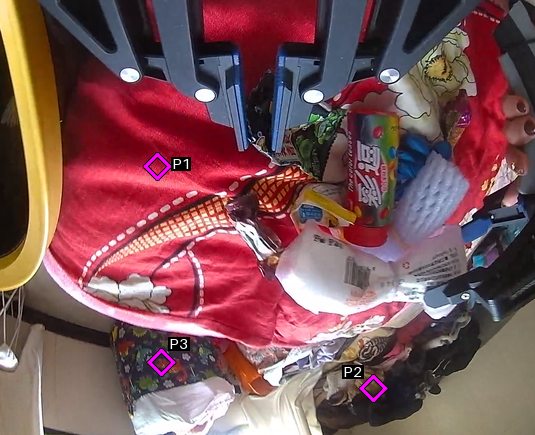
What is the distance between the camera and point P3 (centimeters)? 81.4 cm
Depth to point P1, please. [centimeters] 12.3 cm
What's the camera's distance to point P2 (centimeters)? 120.3 cm
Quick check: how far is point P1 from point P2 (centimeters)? 174.9 cm
